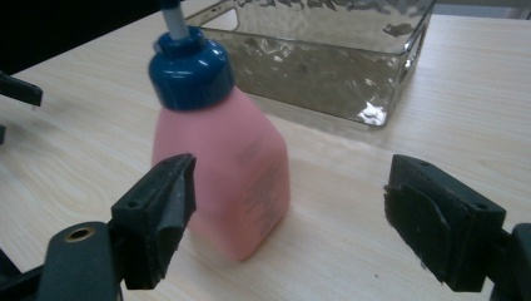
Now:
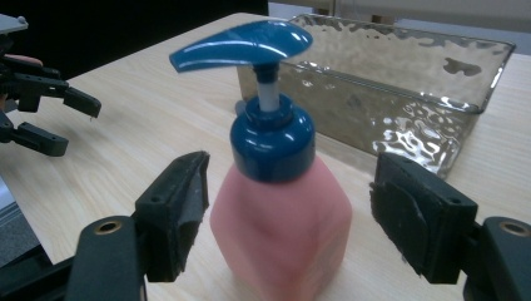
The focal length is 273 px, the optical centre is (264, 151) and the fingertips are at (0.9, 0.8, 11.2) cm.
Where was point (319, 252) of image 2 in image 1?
[253, 182]
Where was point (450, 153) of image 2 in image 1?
[387, 100]
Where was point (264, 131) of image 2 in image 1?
[178, 58]
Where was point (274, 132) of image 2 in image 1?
[187, 59]
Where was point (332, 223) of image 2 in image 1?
[261, 153]
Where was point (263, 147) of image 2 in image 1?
[179, 73]
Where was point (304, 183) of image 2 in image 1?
[226, 112]
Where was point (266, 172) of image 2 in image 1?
[185, 100]
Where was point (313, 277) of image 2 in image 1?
[254, 212]
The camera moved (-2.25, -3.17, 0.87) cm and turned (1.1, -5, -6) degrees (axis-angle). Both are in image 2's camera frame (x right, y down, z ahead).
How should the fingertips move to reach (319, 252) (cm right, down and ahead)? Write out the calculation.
Match in image 1: (253, 182)
Lens distortion: small
With the camera's turn undone = (253, 182) rotated by (-1.1, 5, 6) degrees = (273, 187)
Shift in y = 187 − 252 = -65 px
Pixels from centre = 187 − 151 = 36 px
Depth = (focal length × move down − pixels from centre × move ahead) ÷ shift = (273 × (-3.17) − 36 × 0.87) ÷ (-65) = (-865.41 − 31.32) ÷ (-65) = -896.73 ÷ (-65) = 13.8 cm
Right of the camera = (x − centre x) × depth ÷ focal length = (319 − 264) × 13.8 ÷ 273 = 2.8 cm
Down from the camera = (y − centre y) × depth ÷ focal length = (252 − 151) × 13.8 ÷ 273 = 5.1 cm
Offset = (right, down, depth) − fingertips = (2.8, 5.1, 13.8) − (0.9, 0.8, 11.2) = (1.9, 4.3, 2.6) cm
Between the fingers? no
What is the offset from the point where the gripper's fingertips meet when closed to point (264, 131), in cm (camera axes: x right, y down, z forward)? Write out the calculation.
Match in image 1: (178, 58)
Lens distortion: small
With the camera's turn undone = (178, 58) rotated by (-1.1, 5, 6) degrees = (214, 59)
Shift in y = 59 − 131 = -72 px
Pixels from centre = 59 − 151 = -92 px
Depth = (focal length × move down − pixels from centre × move ahead) ÷ shift = (273 × (-3.17) − (-92) × 0.87) ÷ (-72) = (-865.41 − (-80.04)) ÷ (-72) = -785.37 ÷ (-72) = 10.9 cm
Right of the camera = (x − centre x) × depth ÷ focal length = (264 − 264) × 10.9 ÷ 273 = 0.0 cm
Down from the camera = (y − centre y) × depth ÷ focal length = (131 − 151) × 10.9 ÷ 273 = -0.8 cm
Offset = (right, down, depth) − fingertips = (0.0, -0.8, 10.9) − (0.9, 0.8, 11.2) = (-0.9, -1.6, -0.3) cm
Between the fingers? maybe
